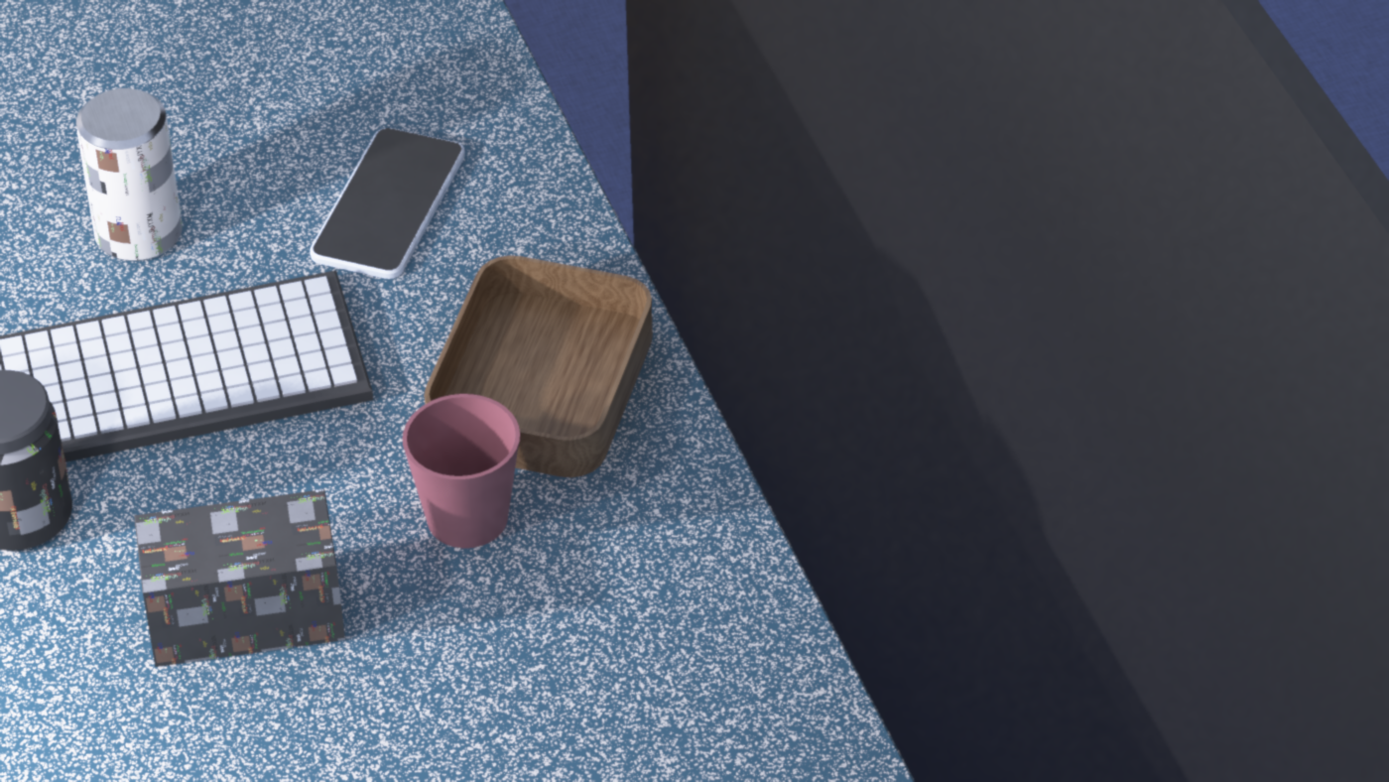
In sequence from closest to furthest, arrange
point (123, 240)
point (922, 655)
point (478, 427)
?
point (478, 427) < point (123, 240) < point (922, 655)

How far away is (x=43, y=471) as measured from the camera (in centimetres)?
281.9

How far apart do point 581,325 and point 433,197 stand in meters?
0.176

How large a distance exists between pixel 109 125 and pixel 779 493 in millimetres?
894

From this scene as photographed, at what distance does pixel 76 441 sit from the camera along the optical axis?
291.9 cm

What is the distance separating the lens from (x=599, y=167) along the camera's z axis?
14.165ft

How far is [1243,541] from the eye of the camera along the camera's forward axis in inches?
101.79

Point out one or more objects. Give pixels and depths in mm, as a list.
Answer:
- keyboard (195, 364): 2966 mm
- can (129, 174): 2998 mm

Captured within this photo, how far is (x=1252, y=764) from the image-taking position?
267.9 cm

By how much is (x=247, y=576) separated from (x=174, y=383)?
0.856 feet

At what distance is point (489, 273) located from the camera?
3.008 meters

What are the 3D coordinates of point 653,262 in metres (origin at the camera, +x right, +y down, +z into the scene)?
(-0.039, -0.123, 3.893)

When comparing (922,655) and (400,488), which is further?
(922,655)

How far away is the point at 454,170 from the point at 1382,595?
3.220 feet

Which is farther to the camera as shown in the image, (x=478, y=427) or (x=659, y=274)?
(x=659, y=274)

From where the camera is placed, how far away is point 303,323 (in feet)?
9.824

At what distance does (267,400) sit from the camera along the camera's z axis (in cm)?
294.4

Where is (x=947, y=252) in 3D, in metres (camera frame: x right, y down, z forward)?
(0.187, -0.102, 3.010)
